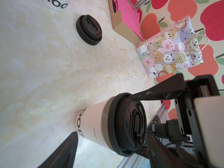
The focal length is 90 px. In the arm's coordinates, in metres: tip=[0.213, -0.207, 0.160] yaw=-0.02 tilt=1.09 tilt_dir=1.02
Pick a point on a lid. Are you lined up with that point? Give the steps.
Lid: at (115, 123)
Spot straight below the gripper: (59, 131)
Gap right in the image: about 0.025 m
Gap up in the image: about 0.011 m
Image right, in the arm's axes = (cos(yaw), sin(yaw)) = (cos(-0.02), sin(-0.02)) = (1.000, -0.020)
Image up, in the arm's axes = (-sin(yaw), cos(yaw)) = (0.020, 1.000)
Move = gap right * image right + gap up * image up = 0.025 * (1.000, -0.020) + 0.011 * (0.020, 1.000) = (0.025, 0.010) m
Target = tip + move = (0.213, -0.207) + (0.025, 0.010) = (0.238, -0.197) m
Distance to move = sqrt(0.025^2 + 0.010^2) = 0.027 m
Lined up (within 0.02 m)? 0.027 >= 0.02, so no
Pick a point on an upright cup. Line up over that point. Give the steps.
Upright cup: at (92, 127)
Spot straight below the gripper: (59, 131)
Gap right in the image: about 0.023 m
Gap up in the image: about 0.005 m
Image right, in the arm's axes = (cos(yaw), sin(yaw)) = (cos(-0.02), sin(-0.02)) = (1.000, -0.020)
Image up, in the arm's axes = (-sin(yaw), cos(yaw)) = (0.020, 1.000)
Move = gap right * image right + gap up * image up = 0.023 * (1.000, -0.020) + 0.005 * (0.020, 1.000) = (0.023, 0.005) m
Target = tip + move = (0.213, -0.207) + (0.023, 0.005) = (0.236, -0.202) m
Distance to move = sqrt(0.023^2 + 0.005^2) = 0.024 m
Lined up already (within 0.02 m)? 0.024 >= 0.02, so no
